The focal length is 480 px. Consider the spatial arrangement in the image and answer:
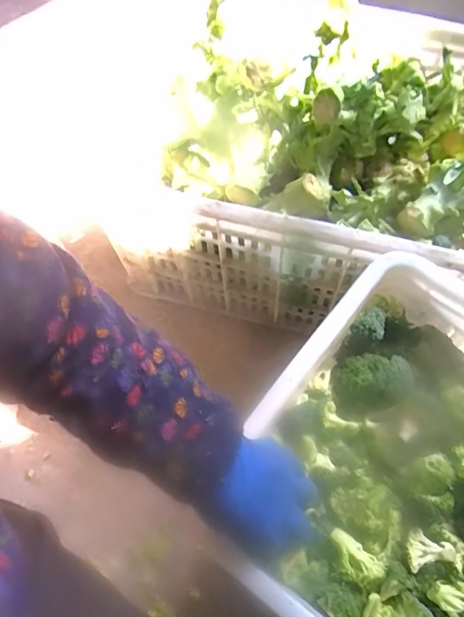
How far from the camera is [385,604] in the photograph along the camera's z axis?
0.403m

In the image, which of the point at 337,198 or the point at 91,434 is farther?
the point at 337,198

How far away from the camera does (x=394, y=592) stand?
408mm

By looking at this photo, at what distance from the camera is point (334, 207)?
2.150 feet

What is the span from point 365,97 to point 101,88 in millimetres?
958

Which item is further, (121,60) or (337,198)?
(121,60)

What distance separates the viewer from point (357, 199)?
62.1 cm

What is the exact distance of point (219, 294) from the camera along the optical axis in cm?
76.3

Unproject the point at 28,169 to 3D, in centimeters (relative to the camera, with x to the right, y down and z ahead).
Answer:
(-60.9, -41.0, 151.6)

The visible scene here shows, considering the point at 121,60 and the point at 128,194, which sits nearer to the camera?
the point at 121,60

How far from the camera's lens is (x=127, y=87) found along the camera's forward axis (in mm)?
1367

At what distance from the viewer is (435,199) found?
0.576m

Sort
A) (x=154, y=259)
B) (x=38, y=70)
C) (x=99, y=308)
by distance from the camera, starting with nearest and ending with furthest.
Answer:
(x=99, y=308) → (x=154, y=259) → (x=38, y=70)

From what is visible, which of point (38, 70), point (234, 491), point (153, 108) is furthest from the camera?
point (153, 108)

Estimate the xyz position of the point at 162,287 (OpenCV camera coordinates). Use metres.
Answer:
(-0.113, -0.032, 0.793)

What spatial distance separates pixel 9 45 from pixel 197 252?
2.711 ft

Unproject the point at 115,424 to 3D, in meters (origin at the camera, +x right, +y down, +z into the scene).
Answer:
(-0.069, 0.069, 0.282)

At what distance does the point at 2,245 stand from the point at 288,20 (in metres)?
0.627

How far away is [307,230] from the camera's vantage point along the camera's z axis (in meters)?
0.537

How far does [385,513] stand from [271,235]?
0.325m

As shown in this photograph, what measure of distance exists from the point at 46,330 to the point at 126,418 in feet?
0.230

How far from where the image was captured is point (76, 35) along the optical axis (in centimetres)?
120.7

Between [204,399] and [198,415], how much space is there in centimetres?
1.4
